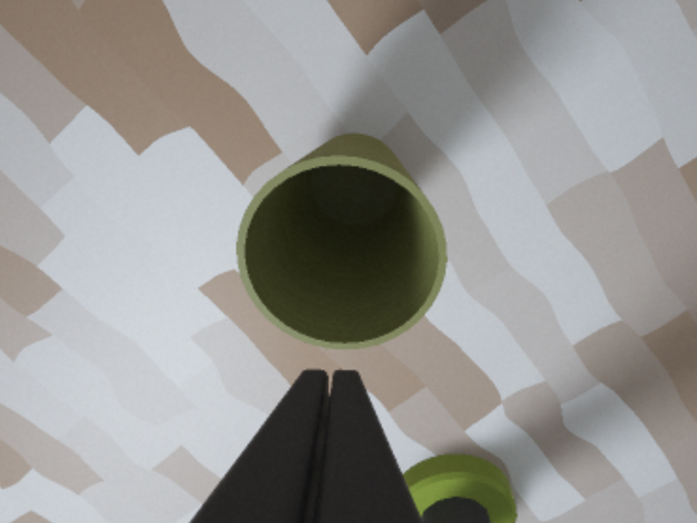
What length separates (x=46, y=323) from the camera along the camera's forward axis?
0.335 m

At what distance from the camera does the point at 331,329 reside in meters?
0.209

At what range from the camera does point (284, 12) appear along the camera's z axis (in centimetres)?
25.6

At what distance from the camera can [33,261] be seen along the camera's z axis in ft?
1.042

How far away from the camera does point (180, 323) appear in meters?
0.330

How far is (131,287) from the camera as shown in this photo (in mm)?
321

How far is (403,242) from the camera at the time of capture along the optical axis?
243 millimetres

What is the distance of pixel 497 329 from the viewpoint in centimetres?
31.9

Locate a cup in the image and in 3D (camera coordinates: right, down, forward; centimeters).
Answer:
[342, 246], at (-0.2, -0.8, 26.9)

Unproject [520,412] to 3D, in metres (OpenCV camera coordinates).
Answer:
(0.118, 0.103, 0.344)
